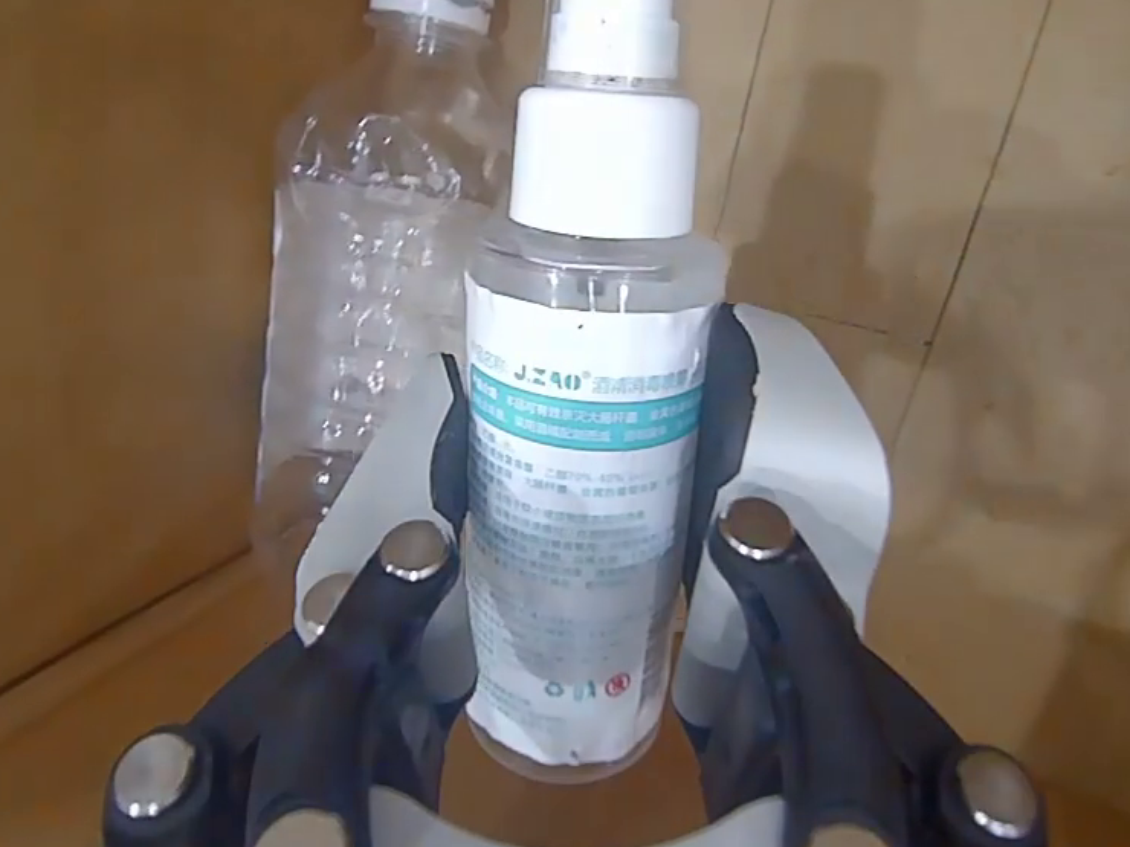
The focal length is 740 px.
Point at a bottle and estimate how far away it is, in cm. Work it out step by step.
Pixel: (591, 290)
Edges: (466, 299), (706, 333)
Apparent size = √((706 − 466)² + (333 − 299)²) = 242 px
Real size ≈ 3.6 cm
Depth = focal length × real size ÷ apparent size = 740 × 3.6 ÷ 242 = 11.0 cm
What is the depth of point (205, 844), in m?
0.064
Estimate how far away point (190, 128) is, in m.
0.173
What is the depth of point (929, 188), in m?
0.176
